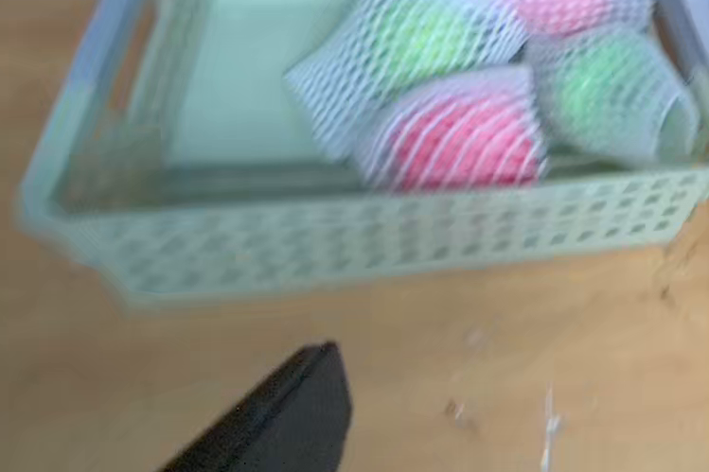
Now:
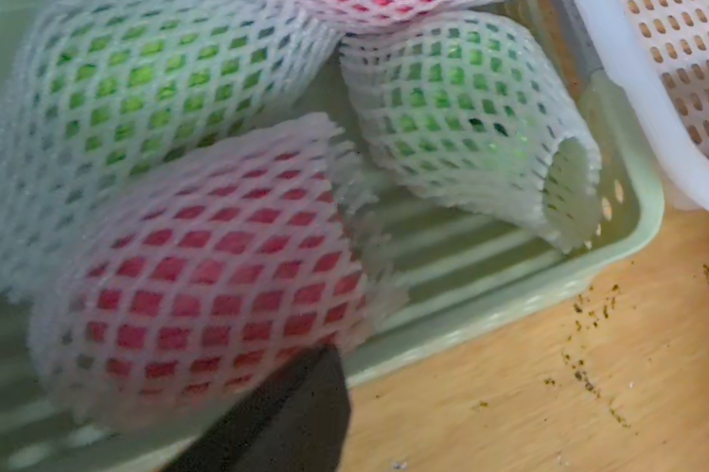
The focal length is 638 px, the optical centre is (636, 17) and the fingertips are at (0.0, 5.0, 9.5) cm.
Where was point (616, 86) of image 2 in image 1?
out of view
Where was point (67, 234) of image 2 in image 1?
[366, 119]
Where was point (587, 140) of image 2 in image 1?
[689, 104]
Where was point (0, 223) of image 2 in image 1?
[327, 110]
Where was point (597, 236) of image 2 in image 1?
[692, 160]
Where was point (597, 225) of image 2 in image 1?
[692, 153]
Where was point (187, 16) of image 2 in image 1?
[452, 0]
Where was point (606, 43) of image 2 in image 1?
out of view
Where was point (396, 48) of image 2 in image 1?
[567, 43]
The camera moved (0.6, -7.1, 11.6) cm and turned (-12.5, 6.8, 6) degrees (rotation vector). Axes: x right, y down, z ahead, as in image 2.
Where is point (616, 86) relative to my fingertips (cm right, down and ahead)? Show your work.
Same point in image 1: out of view, so can't triangulate
Estimated depth: about 23.9 cm
Right of the camera: about -0.7 cm
Down from the camera: about 2.4 cm
Offset = (right, down, depth) - fingertips = (-0.7, 2.4, 23.9) - (0.0, 5.0, 9.5) = (-0.7, -2.6, 14.4) cm
Between the fingers? no
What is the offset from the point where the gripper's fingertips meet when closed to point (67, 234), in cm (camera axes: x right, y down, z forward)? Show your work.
Same point in image 1: (366, 119)
Lens distortion: small
Without the rotation = (366, 119) rotated by (12.5, -6.8, -6) degrees = (282, 14)
Shift in y = 14 - 234 = -220 px
Pixels from centre = 14 - 17 = -3 px
Depth = (focal length * move down - pixels from centre * move ahead) / shift = (638 * (-7.1) - (-3) * 11.6) / (-220) = (-4529.8 - (-34.8)) / (-220) = -4495 / (-220) = 20.4 cm
Right of the camera: about -18.3 cm
Down from the camera: about 6.5 cm
Offset = (right, down, depth) - fingertips = (-18.3, 6.5, 20.4) - (0.0, 5.0, 9.5) = (-18.3, 1.5, 10.9) cm
Between the fingers? no
